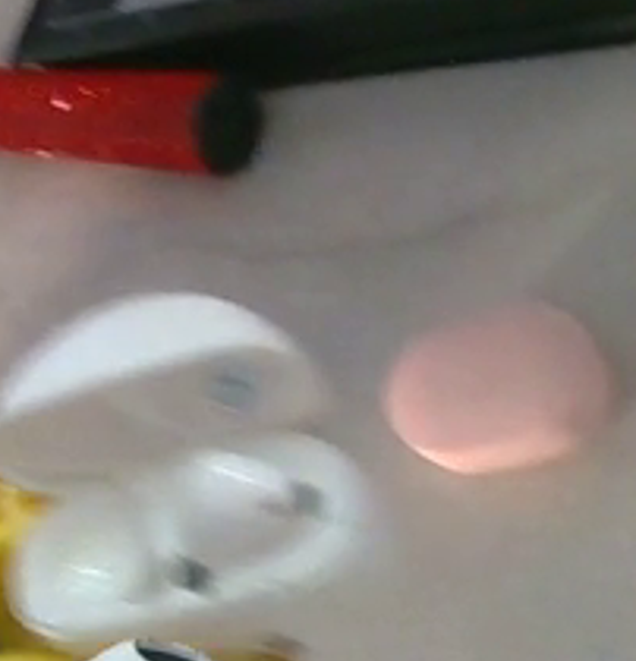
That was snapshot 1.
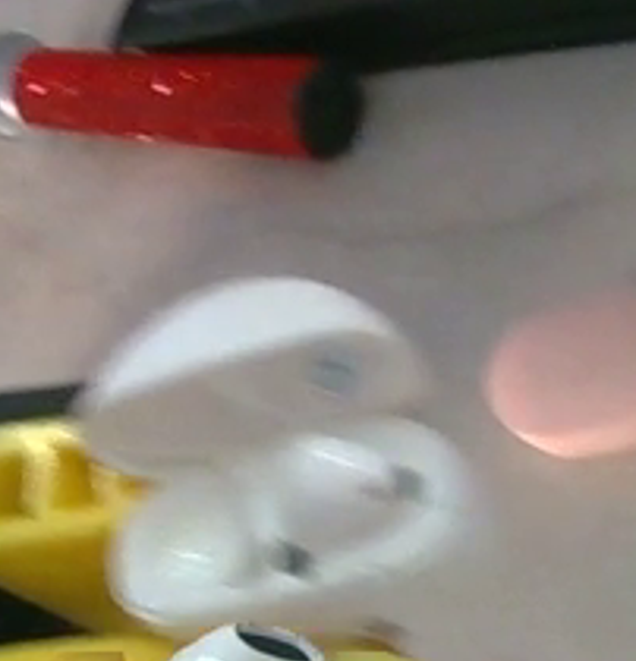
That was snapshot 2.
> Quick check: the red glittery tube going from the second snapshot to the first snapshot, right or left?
left
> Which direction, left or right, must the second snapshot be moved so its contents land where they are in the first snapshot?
left
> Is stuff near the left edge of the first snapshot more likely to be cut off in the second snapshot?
no
